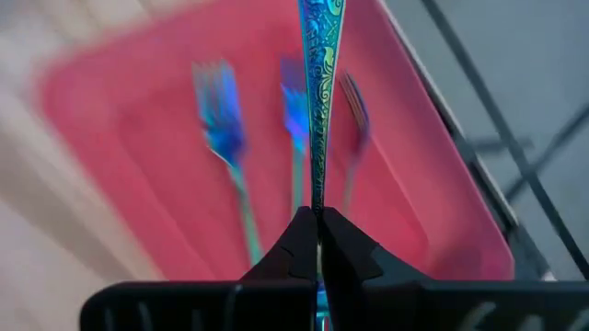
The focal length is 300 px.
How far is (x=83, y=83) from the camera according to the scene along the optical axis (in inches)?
7.57

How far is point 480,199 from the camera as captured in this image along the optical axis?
0.202 m

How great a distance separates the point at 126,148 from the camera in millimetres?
198

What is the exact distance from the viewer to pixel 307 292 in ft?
0.112

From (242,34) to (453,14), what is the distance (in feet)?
4.903

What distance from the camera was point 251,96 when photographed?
0.224 m

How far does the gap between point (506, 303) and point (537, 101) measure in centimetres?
193.7

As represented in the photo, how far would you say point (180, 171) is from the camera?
20.8 centimetres

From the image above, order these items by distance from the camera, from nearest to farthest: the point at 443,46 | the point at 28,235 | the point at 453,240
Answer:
the point at 28,235 < the point at 453,240 < the point at 443,46

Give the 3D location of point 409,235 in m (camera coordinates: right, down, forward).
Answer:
(0.101, 0.060, 0.258)

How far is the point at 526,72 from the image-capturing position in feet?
4.862

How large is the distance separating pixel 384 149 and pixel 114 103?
8.10 inches

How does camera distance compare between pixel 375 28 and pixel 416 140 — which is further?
pixel 416 140

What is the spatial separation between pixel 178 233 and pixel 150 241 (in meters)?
0.018

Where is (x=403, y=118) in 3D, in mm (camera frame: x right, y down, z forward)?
(80, -35, 215)

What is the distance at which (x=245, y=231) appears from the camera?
0.219 metres

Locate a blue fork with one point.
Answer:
(320, 92)
